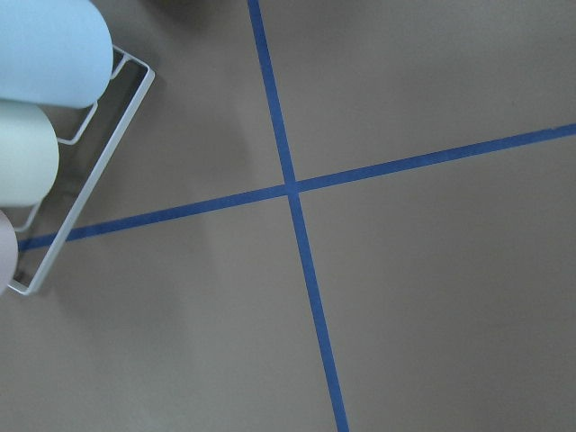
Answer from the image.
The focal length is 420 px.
Q: depth from camera for the spot at pixel <37, 154>
A: 27.6 cm
Q: what is distance of the spot at pixel <157, 211> to the camera
A: 37.8 cm
Q: Depth reading at the spot at pixel <82, 167>?
A: 37.8 cm
Q: how far away is the spot at pixel <175, 59> from the camera in this shot
A: 37.8 cm
Q: Find the depth of the spot at pixel <184, 184>.
A: 37.7 cm
Q: I want to know how far the spot at pixel <287, 320> is from the camera.
A: 37.3 cm
